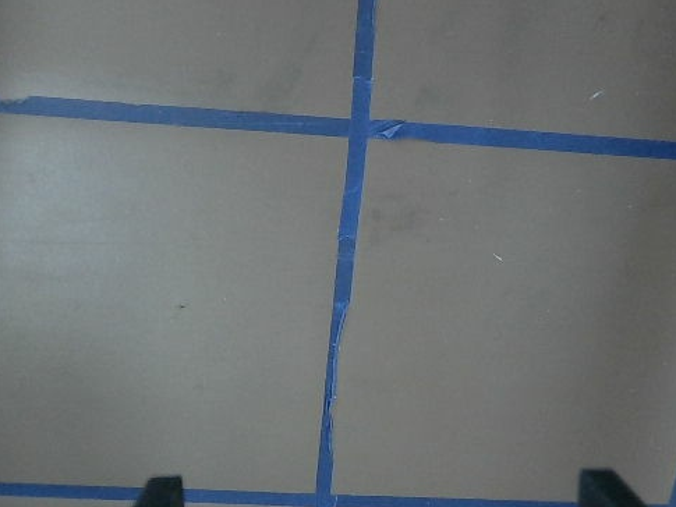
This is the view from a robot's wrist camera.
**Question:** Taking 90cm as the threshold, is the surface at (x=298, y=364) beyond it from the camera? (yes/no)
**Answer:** no

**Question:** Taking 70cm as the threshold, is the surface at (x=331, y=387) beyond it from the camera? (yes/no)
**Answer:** no

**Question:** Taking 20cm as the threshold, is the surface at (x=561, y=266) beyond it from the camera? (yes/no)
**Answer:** yes

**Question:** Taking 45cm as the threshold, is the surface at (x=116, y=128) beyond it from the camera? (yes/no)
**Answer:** no

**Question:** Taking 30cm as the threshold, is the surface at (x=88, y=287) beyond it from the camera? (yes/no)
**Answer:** yes

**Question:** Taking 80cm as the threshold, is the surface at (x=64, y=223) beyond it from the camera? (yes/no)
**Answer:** no

